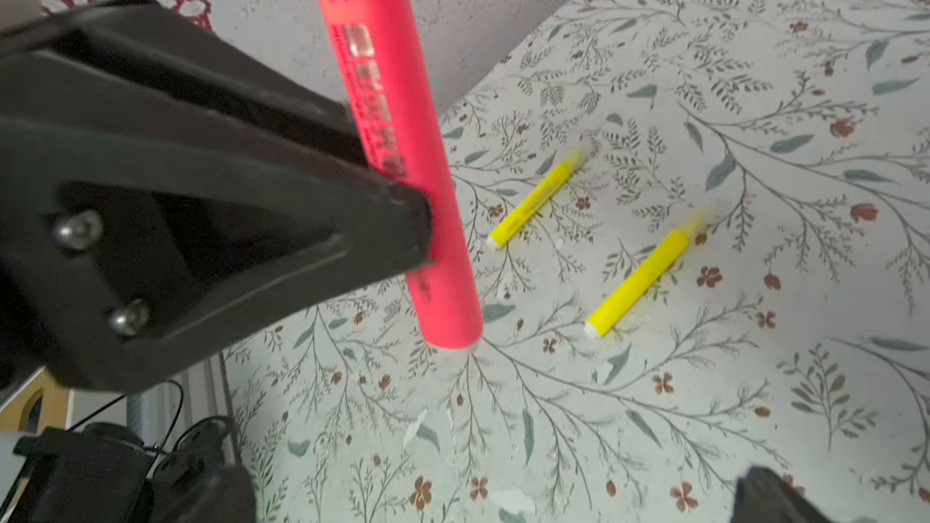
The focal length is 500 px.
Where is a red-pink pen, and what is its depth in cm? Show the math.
Position in the image: (382, 84)
Endpoints: (340, 67), (421, 44)
Size in pixels = sqrt((421 - 340)^2 + (67 - 44)^2) = 84 px
Actual size: about 1.5 cm
Distance from the camera = focal length * actual size / size in pixels = 500 * 1.5 / 84 = 8.9 cm
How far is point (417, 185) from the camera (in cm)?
9.8
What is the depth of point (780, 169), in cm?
37.9
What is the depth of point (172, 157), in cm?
8.5
